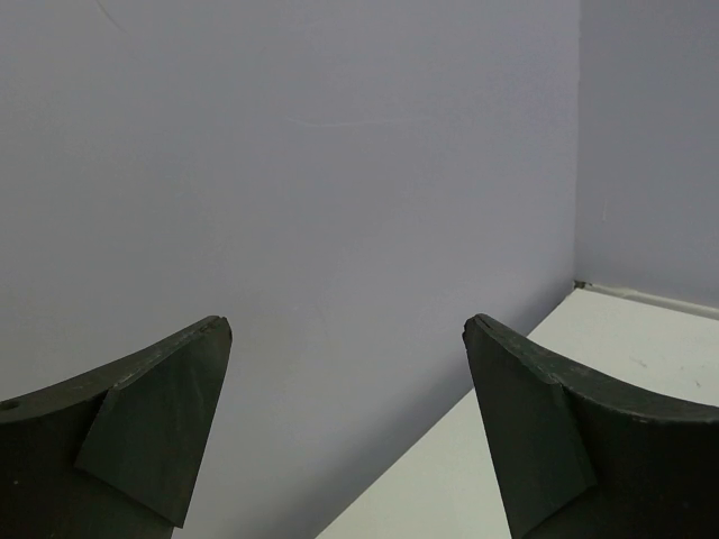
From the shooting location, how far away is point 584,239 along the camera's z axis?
64.7 centimetres

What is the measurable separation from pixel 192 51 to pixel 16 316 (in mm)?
174

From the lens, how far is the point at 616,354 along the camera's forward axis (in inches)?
19.48

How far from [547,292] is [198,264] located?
51.1cm

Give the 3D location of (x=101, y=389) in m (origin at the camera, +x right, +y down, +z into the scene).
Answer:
(-0.050, 0.022, 0.084)

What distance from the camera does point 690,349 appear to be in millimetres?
481

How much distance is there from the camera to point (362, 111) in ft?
1.127

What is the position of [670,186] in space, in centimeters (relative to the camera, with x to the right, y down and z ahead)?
(38.1, -11.0, 53.9)

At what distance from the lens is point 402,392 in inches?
17.93

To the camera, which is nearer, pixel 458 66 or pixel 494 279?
pixel 458 66

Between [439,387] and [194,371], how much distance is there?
41.2cm

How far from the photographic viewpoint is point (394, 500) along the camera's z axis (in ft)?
1.231

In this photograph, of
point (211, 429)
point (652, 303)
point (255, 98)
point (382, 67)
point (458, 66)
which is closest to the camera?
point (255, 98)

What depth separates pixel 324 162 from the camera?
33.0cm

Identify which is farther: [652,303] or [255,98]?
[652,303]

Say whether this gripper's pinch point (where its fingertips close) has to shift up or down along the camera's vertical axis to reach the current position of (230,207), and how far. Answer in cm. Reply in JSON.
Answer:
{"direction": "up", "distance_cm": 6.1}

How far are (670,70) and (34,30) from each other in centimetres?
59.0

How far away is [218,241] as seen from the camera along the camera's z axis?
11.36 inches

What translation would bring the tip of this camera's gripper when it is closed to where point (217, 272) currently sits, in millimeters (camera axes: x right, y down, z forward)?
(-91, -19, 143)

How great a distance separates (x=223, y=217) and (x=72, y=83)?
10.5 centimetres

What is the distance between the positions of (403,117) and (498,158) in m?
0.155

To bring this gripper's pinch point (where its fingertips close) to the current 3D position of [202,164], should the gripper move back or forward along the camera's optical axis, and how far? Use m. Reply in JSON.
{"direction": "forward", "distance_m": 0.121}

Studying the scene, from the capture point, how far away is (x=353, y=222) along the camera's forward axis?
362 mm

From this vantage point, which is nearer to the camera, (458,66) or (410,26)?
(410,26)

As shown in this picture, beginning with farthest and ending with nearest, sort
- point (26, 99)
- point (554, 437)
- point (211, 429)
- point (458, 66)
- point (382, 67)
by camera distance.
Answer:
point (458, 66) > point (382, 67) > point (211, 429) > point (26, 99) > point (554, 437)

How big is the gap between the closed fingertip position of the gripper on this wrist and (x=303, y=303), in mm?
201

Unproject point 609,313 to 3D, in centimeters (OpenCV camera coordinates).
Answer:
(32.0, 4.9, 56.5)
